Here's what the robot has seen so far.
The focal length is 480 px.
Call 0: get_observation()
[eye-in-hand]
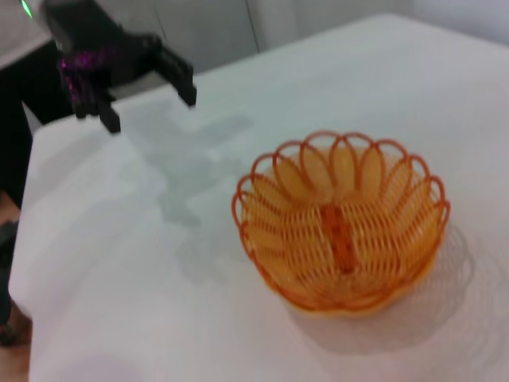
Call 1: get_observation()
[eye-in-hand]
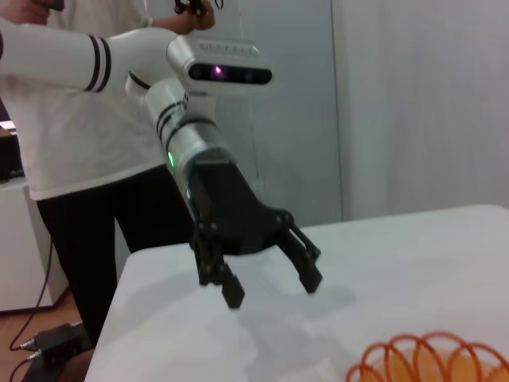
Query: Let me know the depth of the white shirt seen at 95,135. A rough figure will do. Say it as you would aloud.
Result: One hundred seventeen centimetres.
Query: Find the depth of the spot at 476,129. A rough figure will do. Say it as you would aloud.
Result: One hundred ten centimetres.
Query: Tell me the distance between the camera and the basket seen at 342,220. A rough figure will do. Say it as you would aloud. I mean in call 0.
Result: Thirty-five centimetres.
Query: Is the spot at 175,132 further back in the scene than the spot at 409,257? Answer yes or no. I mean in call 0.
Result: Yes.
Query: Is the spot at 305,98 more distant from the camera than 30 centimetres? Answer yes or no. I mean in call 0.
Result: Yes.
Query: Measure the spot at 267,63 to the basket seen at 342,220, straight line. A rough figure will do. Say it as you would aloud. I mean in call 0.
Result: Forty-five centimetres.
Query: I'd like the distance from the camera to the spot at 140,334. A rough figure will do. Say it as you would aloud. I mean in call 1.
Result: Fifty-one centimetres.
